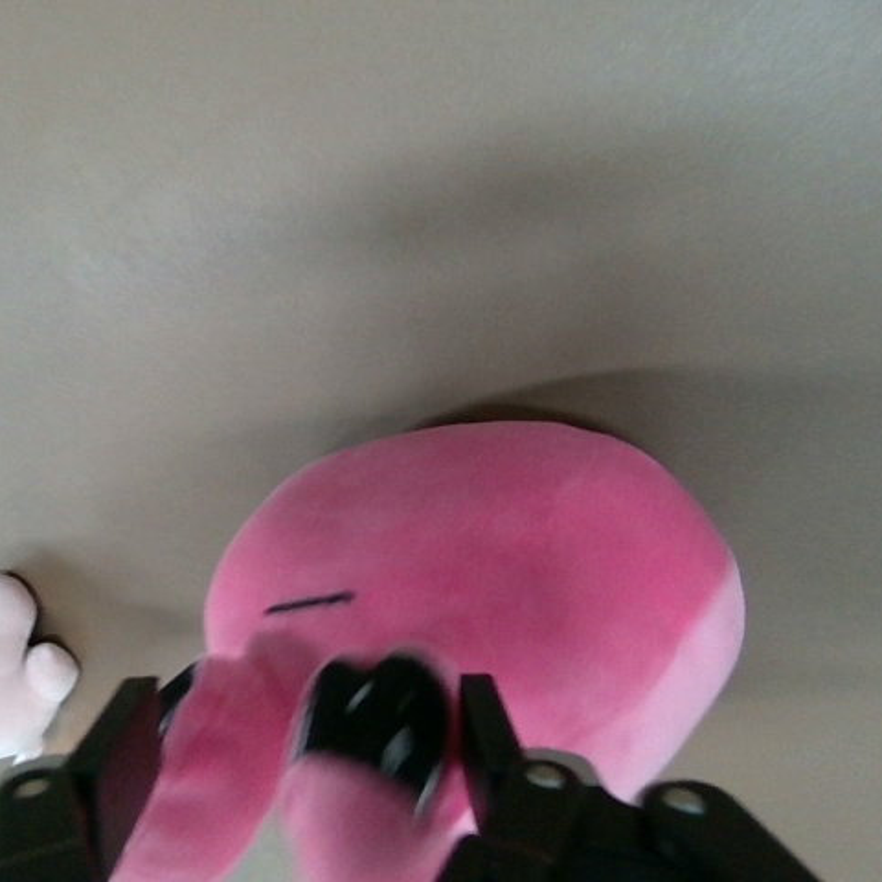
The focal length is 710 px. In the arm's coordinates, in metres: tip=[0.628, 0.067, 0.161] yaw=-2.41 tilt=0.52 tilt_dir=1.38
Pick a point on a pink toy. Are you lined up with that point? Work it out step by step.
Pink toy: at (531, 555)
Spot straight below the gripper: (320, 685)
Gap right in the image ~ 0.039 m
Gap up in the image ~ 0.019 m
Image right, in the arm's axes = (cos(yaw), sin(yaw)) = (cos(-2.41), sin(-2.41)) = (-0.744, -0.668)
Image up, in the arm's axes = (-sin(yaw), cos(yaw)) = (0.668, -0.744)
Move = gap right * image right + gap up * image up = 0.039 * (-0.744, -0.668) + 0.019 * (0.668, -0.744) = (-0.016, -0.040) m
Goal = tip + move = (0.628, 0.067) + (-0.016, -0.040) = (0.612, 0.027) m
Distance to move = sqrt((-0.016)**2 + (-0.040)**2) = 0.043 m
Lined up (within 0.02 m)? 0.043 >= 0.02, so no
